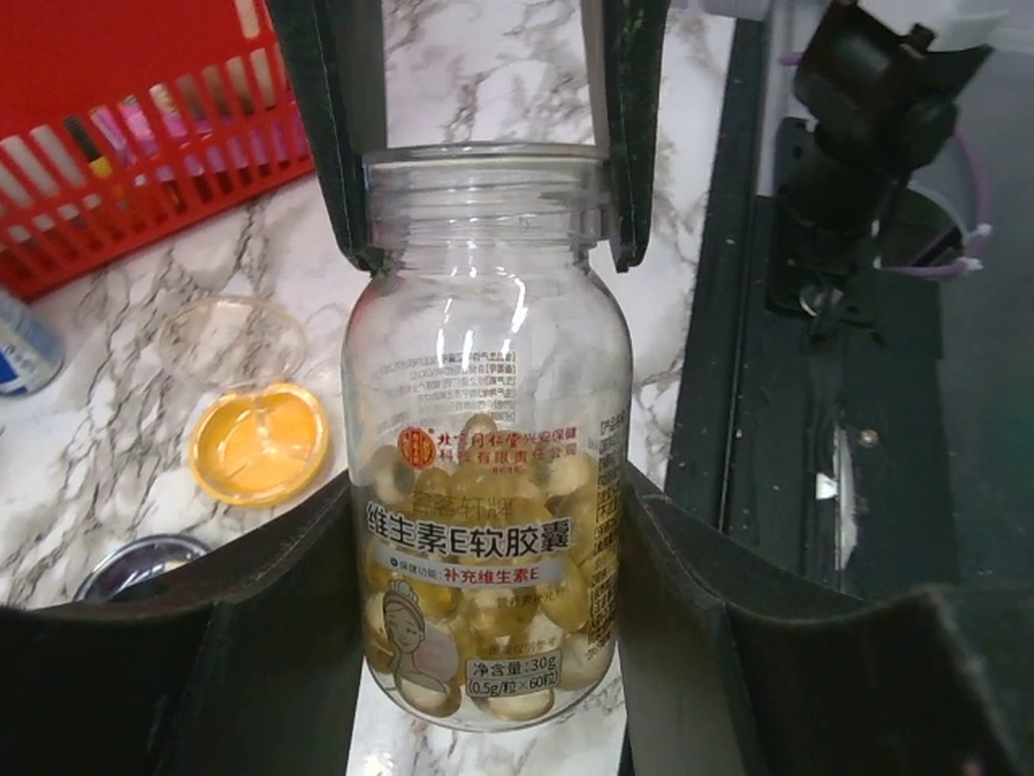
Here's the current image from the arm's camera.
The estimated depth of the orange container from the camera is 356 mm.
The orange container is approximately 76 mm in width.
